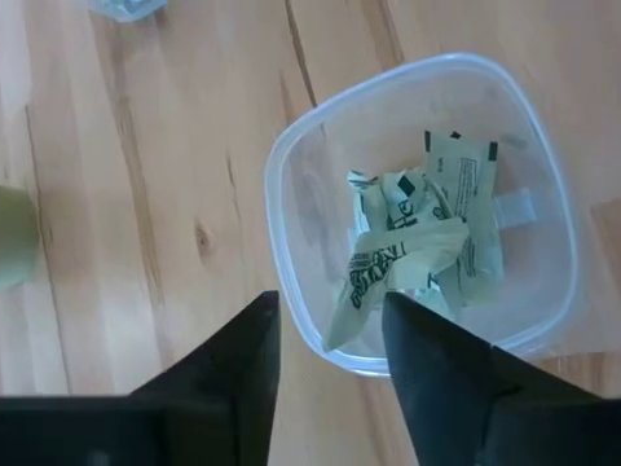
- dist the surface at [13, 330] to the surface at [27, 308]: 2.6 centimetres
- more distant: the surface at [256, 56] or the surface at [27, 308]: the surface at [27, 308]
- the surface at [13, 330] observed depth: 31.1 centimetres
